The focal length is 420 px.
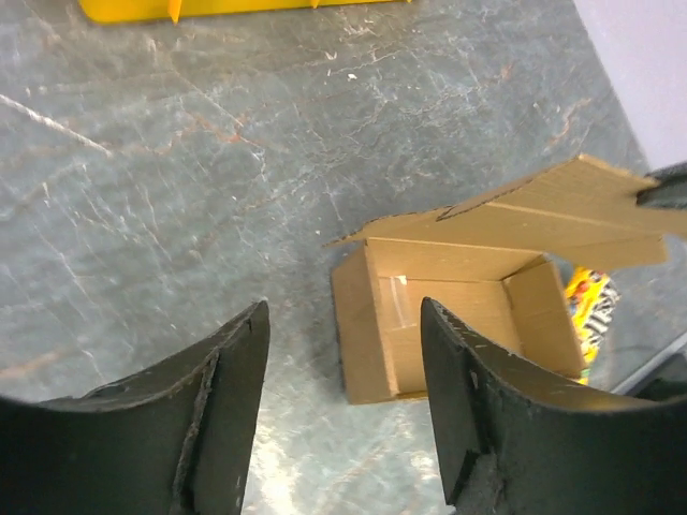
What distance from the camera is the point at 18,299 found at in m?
0.21

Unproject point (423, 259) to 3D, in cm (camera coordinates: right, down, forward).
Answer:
(5.2, 0.0, 29.7)

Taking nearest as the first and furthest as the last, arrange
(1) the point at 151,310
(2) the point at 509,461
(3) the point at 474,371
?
(2) the point at 509,461 < (3) the point at 474,371 < (1) the point at 151,310

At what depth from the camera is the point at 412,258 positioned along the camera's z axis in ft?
0.96

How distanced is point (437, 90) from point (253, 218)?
0.822 feet

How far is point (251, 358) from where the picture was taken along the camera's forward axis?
12.0 cm

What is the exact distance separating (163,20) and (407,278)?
0.26 meters

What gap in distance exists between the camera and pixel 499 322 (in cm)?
36.8

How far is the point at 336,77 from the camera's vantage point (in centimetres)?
35.8

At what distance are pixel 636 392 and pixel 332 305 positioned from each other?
13.95 inches

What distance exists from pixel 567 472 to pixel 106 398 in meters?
0.07

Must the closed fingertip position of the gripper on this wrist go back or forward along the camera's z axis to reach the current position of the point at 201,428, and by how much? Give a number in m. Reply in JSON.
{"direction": "back", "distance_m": 0.066}

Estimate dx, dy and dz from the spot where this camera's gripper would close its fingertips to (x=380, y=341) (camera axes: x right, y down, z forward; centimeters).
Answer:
(2.0, 2.8, 9.1)

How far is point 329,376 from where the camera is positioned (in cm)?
27.7

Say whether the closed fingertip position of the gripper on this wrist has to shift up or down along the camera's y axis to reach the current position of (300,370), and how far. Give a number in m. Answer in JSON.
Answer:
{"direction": "down", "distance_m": 0.052}

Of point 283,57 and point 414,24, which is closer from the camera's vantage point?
point 283,57

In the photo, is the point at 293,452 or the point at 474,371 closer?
the point at 474,371

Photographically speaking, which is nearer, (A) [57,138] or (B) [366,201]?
(A) [57,138]

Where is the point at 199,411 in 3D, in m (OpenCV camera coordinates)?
(-0.030, 0.030, 0.082)

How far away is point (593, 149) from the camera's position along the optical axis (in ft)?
1.81

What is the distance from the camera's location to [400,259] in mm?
292

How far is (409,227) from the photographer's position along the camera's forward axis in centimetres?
22.9

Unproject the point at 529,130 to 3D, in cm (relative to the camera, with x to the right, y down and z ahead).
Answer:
(20.9, -14.9, 48.7)

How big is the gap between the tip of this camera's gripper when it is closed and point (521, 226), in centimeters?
13.5

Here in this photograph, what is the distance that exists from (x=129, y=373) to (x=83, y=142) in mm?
137

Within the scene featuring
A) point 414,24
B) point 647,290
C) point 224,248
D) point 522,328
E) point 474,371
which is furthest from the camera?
point 647,290

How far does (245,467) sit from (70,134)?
0.734 ft
